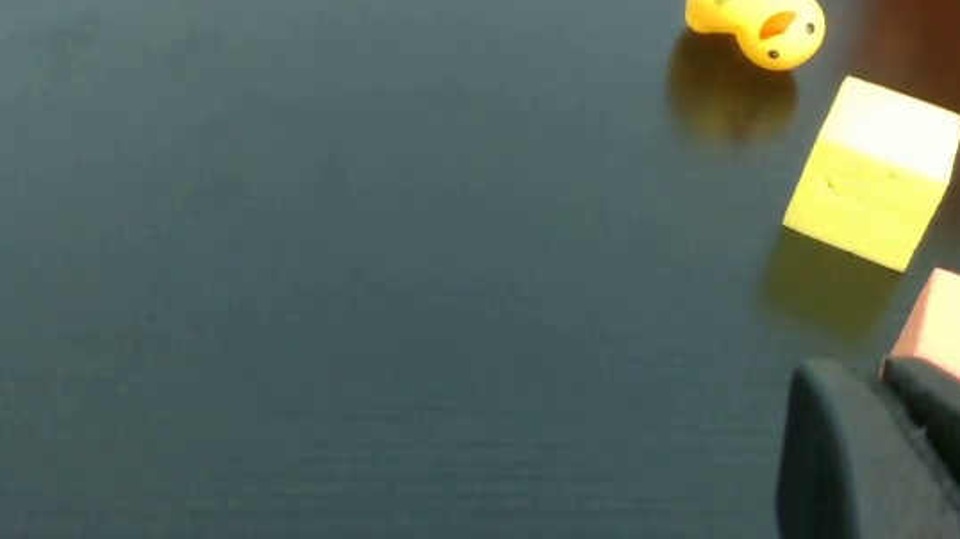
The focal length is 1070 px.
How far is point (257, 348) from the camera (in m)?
0.281
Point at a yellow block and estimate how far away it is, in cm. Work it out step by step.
Pixel: (878, 166)
Edges: (846, 250), (907, 96)
Span in pixels = sqrt((907 - 846)^2 + (250 - 96)^2) = 166 px
Physical span: about 5.1 cm
Distance = focal length * physical span / span in pixels = 1070 * 5.1 / 166 = 32.9 cm
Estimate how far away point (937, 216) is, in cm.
35.2
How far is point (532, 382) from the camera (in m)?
0.282
